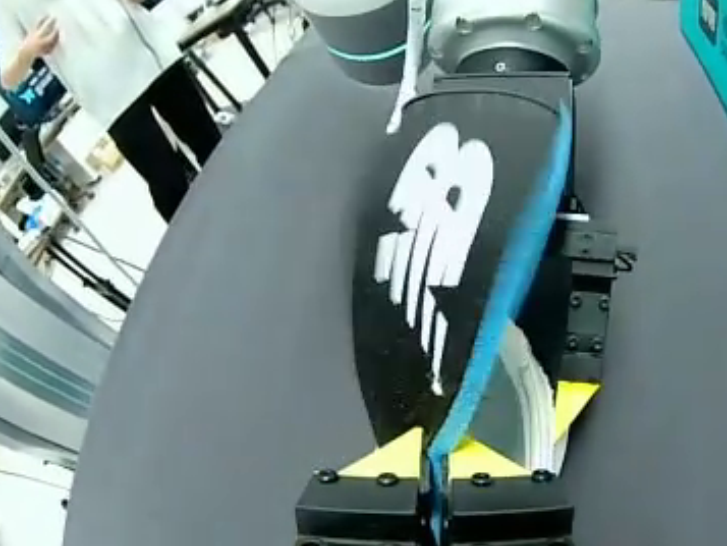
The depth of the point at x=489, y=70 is 18.2 cm.
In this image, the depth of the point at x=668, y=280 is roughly 23.1 cm.
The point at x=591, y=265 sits 17.4 cm from the camera.
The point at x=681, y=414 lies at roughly 18.6 cm from the camera.
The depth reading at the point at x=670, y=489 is 16.7 cm.
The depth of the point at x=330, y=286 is 35.6 cm.
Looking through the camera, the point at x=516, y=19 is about 16.8 cm away.
